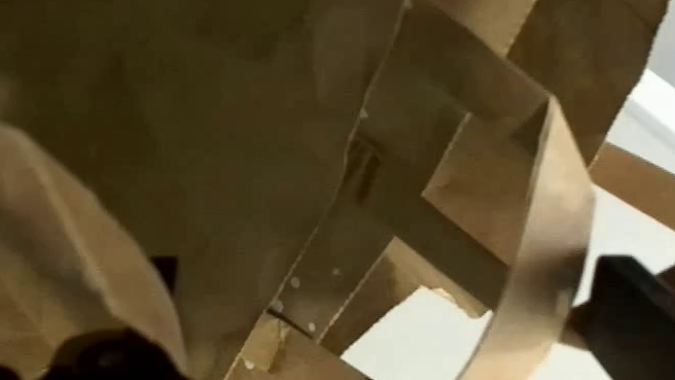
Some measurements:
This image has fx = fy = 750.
How far away from the viewer does pixel (660, 297) sit (cm)?
Answer: About 14.4 centimetres.
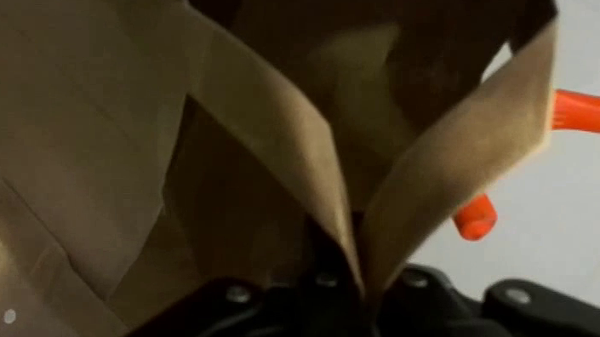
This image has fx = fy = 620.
How far away from the viewer does pixel (574, 49) sit (cm)?
Answer: About 61.8 centimetres.
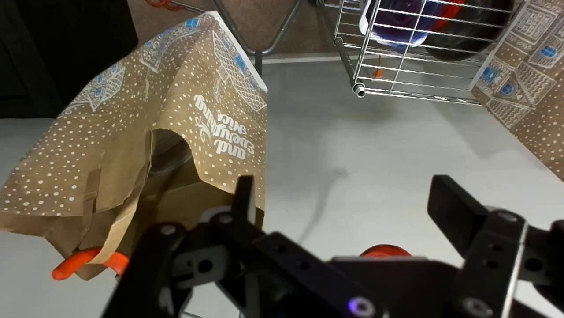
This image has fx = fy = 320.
How far away from the viewer does pixel (401, 114) sit (cm)?
Answer: About 126.8 centimetres.
